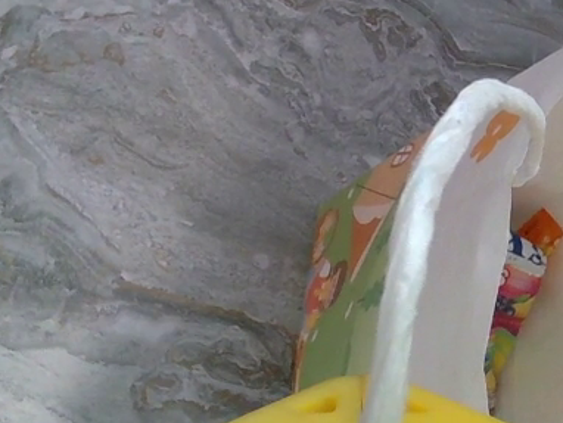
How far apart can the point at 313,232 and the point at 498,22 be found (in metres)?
0.269

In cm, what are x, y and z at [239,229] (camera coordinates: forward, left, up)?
(38.5, 2.7, -1.1)

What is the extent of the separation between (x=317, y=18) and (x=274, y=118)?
0.309ft

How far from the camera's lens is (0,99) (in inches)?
14.39

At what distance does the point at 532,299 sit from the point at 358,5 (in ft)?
0.874

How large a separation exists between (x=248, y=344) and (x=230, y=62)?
0.193 metres

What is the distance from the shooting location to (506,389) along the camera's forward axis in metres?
0.355

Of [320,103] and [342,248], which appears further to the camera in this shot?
[320,103]

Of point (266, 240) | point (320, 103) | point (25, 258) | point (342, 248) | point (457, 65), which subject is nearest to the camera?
point (342, 248)

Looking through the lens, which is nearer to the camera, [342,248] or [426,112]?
[342,248]

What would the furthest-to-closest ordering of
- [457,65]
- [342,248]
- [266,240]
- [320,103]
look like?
[457,65] → [320,103] → [266,240] → [342,248]

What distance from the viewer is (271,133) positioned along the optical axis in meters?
0.408

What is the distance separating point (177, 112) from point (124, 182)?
0.059 meters

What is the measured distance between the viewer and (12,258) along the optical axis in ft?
1.136

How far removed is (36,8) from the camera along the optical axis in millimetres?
385

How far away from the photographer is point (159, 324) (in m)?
0.358

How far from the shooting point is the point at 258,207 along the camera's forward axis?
39.2cm

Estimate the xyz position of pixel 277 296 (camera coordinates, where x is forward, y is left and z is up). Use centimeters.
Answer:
(38.1, 0.2, -5.5)

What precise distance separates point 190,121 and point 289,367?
6.82 inches

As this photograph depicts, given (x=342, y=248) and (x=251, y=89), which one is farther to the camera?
(x=251, y=89)

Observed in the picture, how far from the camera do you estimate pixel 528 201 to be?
32.7 cm

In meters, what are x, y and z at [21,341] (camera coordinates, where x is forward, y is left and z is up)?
(0.337, 0.142, -0.071)

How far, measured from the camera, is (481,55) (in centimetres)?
47.8
